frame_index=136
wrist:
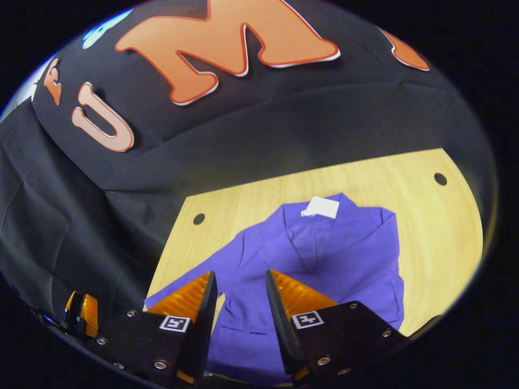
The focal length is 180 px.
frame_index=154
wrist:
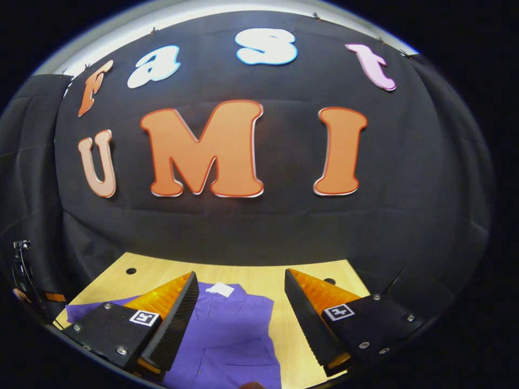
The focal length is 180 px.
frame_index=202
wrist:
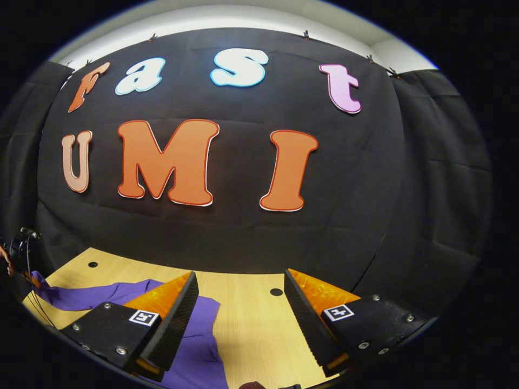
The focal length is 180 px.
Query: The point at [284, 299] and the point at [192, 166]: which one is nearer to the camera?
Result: The point at [192, 166].
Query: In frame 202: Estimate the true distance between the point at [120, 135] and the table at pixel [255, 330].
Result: The distance is about 33.7 inches.
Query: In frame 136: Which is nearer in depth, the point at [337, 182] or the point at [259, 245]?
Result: The point at [259, 245], it seems.
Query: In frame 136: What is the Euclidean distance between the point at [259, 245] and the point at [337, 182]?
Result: They're about 12.3 inches apart.
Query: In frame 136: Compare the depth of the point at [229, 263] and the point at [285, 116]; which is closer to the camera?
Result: The nearer one is the point at [285, 116].
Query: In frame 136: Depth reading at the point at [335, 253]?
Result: 13.3 inches from the camera.
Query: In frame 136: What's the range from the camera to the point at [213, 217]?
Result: It's roughly 23.8 inches from the lens.
